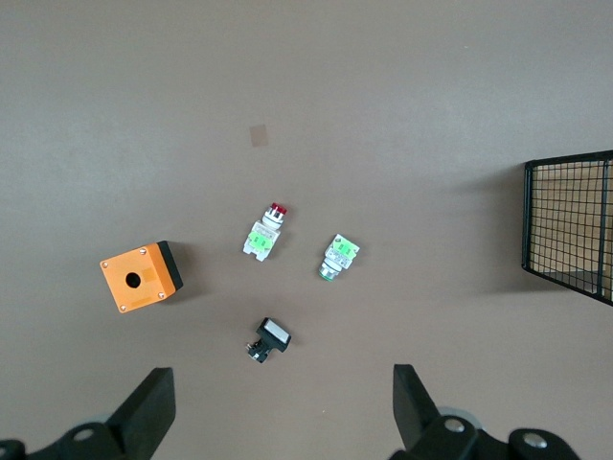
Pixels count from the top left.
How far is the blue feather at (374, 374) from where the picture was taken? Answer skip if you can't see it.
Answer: skip
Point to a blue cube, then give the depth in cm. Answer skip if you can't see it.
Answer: skip
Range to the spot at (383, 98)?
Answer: 52.1 cm
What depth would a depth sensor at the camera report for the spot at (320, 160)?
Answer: 53.6 cm
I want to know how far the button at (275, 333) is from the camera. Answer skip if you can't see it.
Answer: 54.6 cm
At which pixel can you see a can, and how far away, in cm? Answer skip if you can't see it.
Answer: skip
